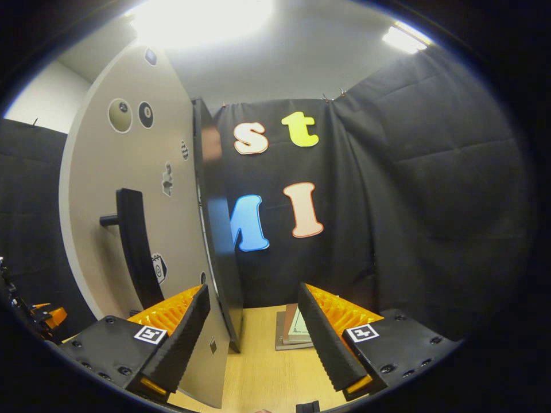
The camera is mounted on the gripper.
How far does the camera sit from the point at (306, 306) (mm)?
Roughly 118 millimetres
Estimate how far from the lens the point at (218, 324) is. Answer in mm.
Roughly 340 millimetres
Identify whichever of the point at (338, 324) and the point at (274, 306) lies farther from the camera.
The point at (274, 306)
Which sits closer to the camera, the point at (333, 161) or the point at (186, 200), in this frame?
The point at (186, 200)
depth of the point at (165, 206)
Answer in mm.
Roughly 232 millimetres
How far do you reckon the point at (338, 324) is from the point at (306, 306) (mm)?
Roughly 40 millimetres
